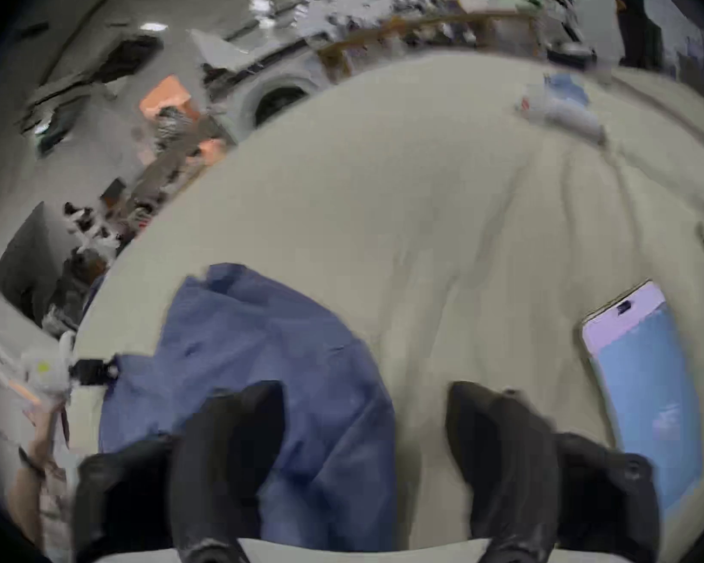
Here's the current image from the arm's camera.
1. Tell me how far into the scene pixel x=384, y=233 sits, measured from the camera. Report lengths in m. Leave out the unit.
0.191
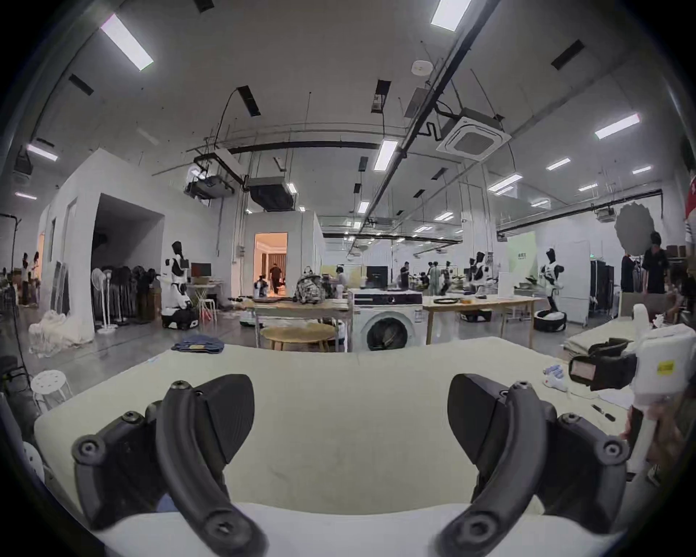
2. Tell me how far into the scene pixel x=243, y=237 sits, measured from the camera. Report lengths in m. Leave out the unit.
6.133
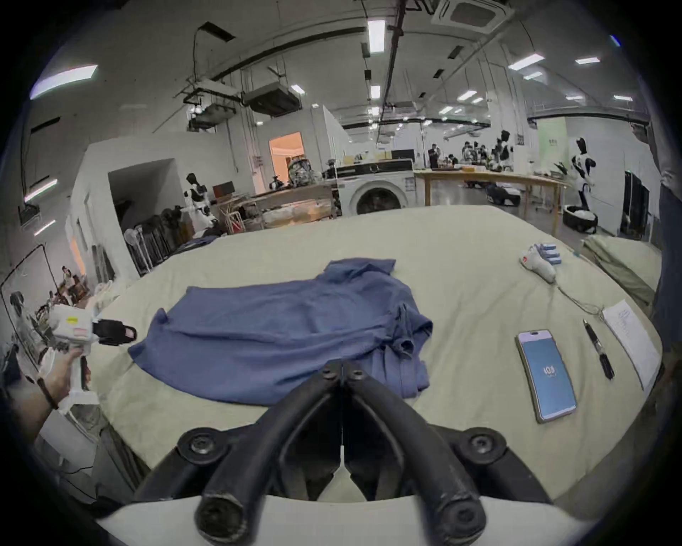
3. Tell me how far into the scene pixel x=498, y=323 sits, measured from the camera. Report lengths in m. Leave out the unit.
0.267
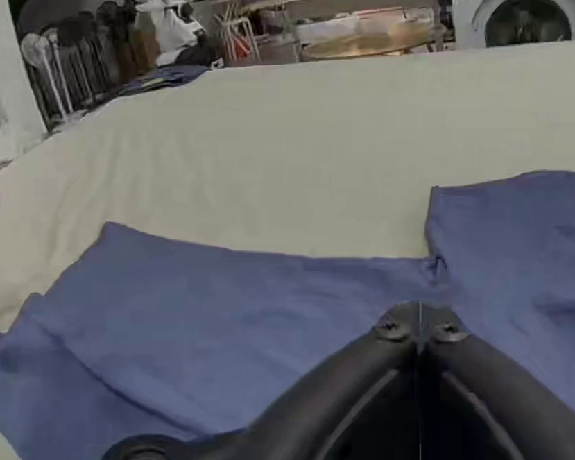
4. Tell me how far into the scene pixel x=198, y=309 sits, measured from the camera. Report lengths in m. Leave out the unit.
0.396
